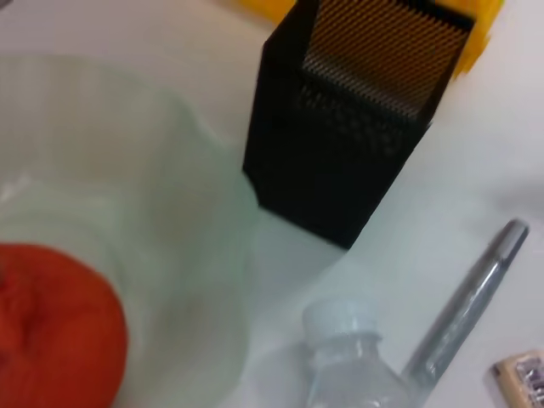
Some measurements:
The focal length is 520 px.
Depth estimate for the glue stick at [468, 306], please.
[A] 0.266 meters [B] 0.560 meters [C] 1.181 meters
A

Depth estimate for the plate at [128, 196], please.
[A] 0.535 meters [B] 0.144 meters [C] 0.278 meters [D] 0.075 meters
C

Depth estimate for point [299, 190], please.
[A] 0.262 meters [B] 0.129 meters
A

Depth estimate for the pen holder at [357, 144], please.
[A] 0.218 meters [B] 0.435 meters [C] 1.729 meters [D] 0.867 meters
A

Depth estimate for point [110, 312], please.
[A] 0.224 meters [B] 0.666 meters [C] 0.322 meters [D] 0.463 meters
A

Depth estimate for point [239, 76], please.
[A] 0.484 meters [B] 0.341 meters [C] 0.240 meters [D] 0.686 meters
B

